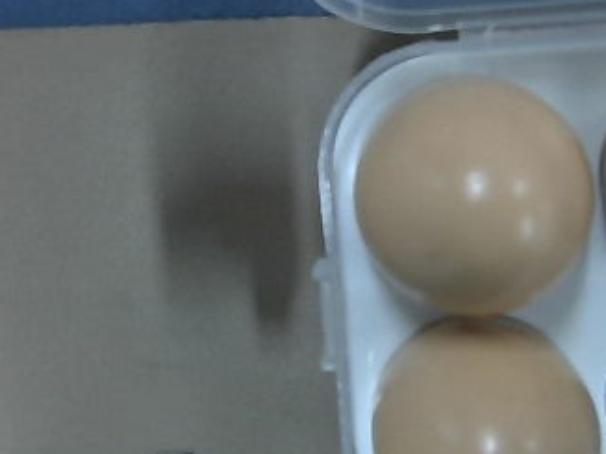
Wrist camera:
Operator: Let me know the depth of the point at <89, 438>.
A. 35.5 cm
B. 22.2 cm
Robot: B
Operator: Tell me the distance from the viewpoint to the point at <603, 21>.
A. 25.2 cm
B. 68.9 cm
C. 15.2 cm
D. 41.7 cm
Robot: C
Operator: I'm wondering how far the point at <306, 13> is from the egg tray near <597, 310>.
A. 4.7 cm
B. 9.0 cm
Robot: B
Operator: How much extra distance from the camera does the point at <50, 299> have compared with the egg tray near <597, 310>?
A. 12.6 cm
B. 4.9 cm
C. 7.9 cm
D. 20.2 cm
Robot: B
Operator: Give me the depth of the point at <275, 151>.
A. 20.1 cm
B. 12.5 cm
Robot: A
